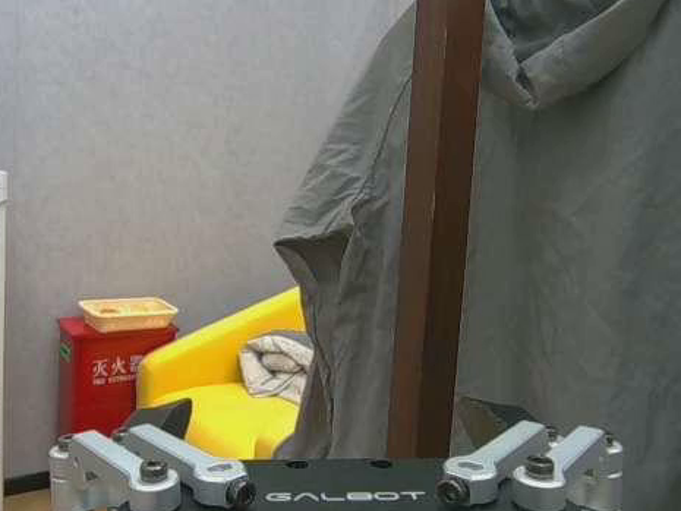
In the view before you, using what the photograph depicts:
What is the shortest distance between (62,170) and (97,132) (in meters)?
0.154

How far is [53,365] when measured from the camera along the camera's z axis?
1639mm

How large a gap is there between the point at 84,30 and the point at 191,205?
0.604 metres

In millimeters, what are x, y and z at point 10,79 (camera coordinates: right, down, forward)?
(-890, -476, 1503)

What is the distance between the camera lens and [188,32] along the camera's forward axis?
1816mm

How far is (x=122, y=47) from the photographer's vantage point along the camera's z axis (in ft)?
5.530

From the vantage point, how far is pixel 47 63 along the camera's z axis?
155.6cm

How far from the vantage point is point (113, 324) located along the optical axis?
5.153 ft

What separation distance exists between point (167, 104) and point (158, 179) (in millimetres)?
237

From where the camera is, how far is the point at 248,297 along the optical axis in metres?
2.058

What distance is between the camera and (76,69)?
5.276 ft

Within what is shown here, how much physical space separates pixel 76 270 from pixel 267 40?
1.009 m

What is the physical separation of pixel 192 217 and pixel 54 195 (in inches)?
17.40

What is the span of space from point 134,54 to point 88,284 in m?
0.708

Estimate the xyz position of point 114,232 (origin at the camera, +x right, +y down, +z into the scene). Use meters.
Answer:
(-0.698, -0.073, 1.737)

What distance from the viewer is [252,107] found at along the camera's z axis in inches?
78.79

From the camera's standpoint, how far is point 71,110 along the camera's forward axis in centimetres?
161.4

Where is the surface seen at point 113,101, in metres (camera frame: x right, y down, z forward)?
(-0.680, -0.460, 1.691)
